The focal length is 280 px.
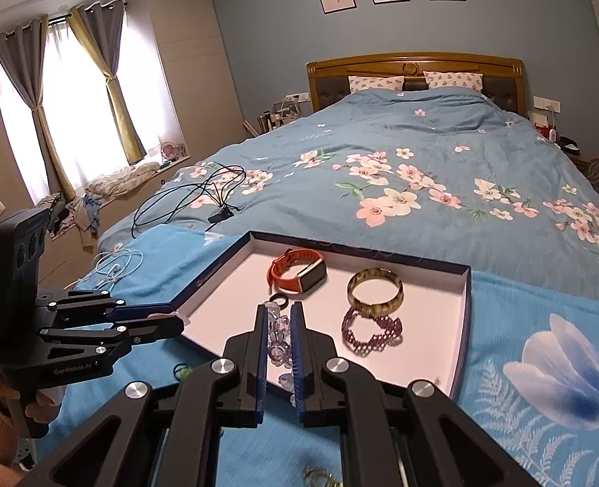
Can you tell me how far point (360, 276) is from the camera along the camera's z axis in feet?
1.036

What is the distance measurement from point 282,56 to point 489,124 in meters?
1.922

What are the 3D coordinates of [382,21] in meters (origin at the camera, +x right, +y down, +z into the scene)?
(0.694, -1.721, 1.597)

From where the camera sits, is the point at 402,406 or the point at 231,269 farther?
the point at 231,269

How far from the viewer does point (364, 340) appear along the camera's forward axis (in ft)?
0.814

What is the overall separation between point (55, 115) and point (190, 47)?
1.414 metres

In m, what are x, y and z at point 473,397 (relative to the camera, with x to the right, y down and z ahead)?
(0.148, 0.126, 0.171)

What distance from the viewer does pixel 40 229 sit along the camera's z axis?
0.461 ft

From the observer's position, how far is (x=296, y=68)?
7.274 feet

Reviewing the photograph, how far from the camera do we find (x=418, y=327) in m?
0.247

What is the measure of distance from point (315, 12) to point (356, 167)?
206.1 cm

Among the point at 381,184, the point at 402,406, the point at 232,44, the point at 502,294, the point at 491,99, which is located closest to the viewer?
the point at 402,406

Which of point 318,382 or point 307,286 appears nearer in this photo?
point 318,382

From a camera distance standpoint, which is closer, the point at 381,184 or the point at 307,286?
the point at 307,286

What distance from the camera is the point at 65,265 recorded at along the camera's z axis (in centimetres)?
153.4

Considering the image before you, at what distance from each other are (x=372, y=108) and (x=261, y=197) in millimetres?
1297

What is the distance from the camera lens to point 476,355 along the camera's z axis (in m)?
0.203

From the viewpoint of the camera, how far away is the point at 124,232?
88.1 cm

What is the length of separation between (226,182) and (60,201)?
166.8cm

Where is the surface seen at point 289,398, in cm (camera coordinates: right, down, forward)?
(-0.6, 12.7, 20.4)

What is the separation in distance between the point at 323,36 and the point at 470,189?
2055 mm

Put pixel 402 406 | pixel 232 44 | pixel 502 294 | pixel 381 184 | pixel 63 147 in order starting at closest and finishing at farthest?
pixel 402 406 < pixel 502 294 < pixel 381 184 < pixel 63 147 < pixel 232 44

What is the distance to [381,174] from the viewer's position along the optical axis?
0.677 meters
